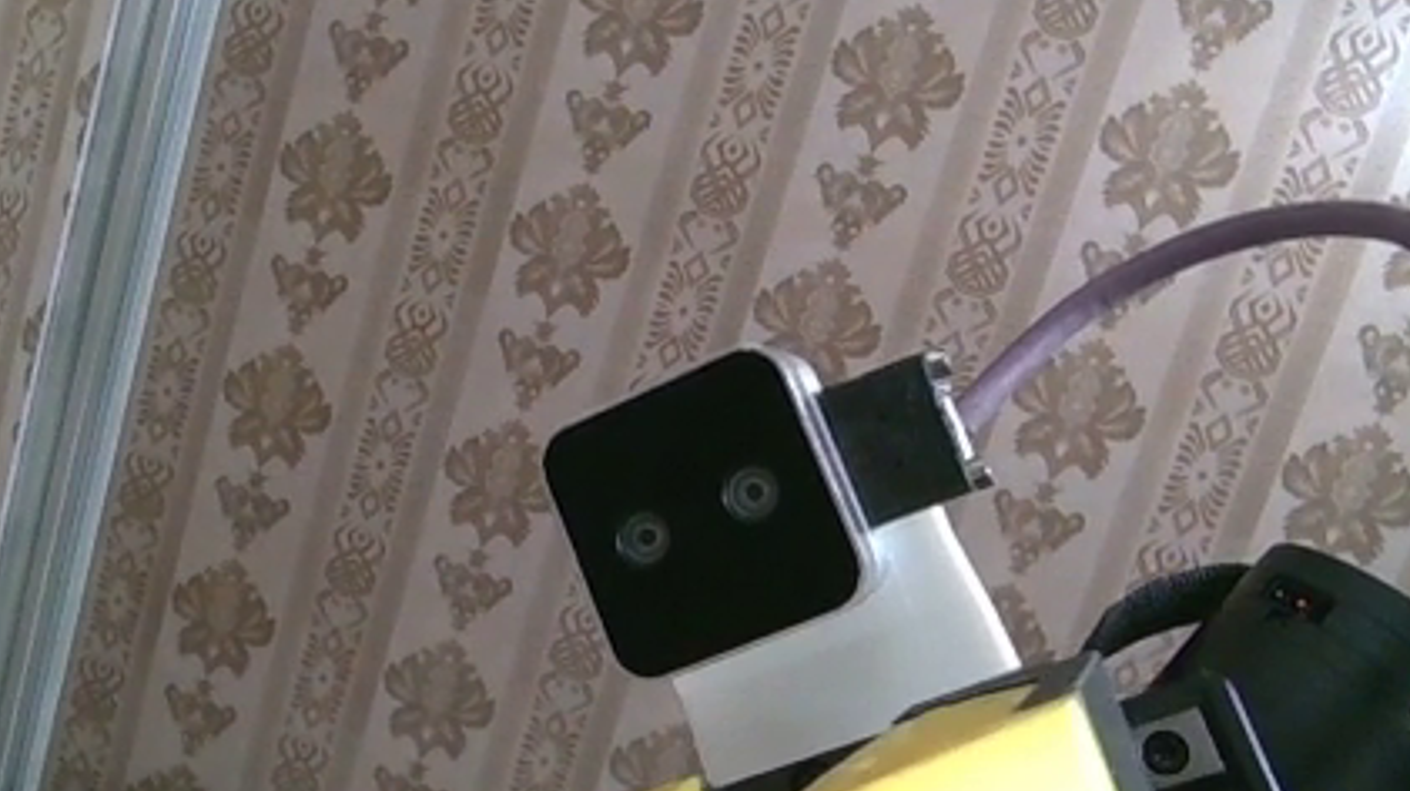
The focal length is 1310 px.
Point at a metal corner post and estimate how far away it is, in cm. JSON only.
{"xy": [5, 655], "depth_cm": 78.7}
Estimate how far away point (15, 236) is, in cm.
69.3
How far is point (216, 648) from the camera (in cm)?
78.6
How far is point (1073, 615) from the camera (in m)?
0.69
